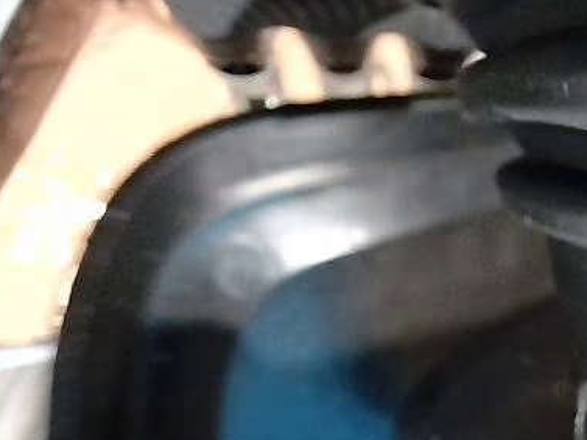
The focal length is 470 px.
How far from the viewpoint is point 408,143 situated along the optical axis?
0.425 ft

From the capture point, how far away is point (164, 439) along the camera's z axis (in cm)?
11.8

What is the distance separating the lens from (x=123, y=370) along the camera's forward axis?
120mm

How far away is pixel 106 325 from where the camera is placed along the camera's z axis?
4.65 inches

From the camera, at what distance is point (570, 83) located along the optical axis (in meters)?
0.051

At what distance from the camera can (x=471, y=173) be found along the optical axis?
0.428 ft

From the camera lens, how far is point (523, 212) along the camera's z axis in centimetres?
6.4

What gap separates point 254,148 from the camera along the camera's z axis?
0.427ft
